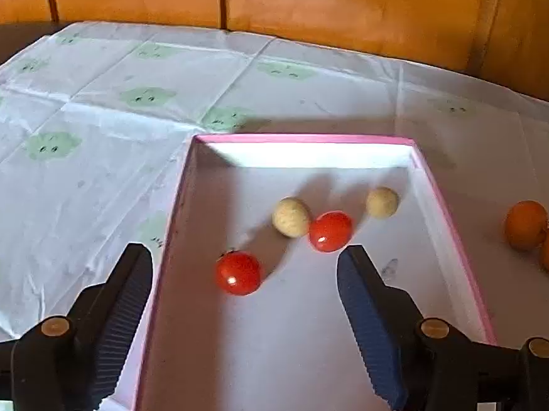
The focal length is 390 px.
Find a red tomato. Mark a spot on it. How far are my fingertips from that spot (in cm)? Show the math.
Where the fingertips would meet: pixel (242, 249), depth ≈ 13.1 cm
Red tomato: pixel (237, 270), depth ≈ 21.7 cm
Forward = object depth - fingertip depth = 21.7 - 13.1 = 8.6 cm
Right of the fingertips ≈ -0.3 cm
Down from the fingertips ≈ 3.6 cm
Total distance = √(forward² + right² + down²) = √(8.6² + (-0.3)² + 3.6²) = 9.3 cm
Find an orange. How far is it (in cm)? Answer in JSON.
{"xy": [527, 216], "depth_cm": 23.3}
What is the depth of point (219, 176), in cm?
31.3
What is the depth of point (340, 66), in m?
0.47
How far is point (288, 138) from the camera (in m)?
0.31
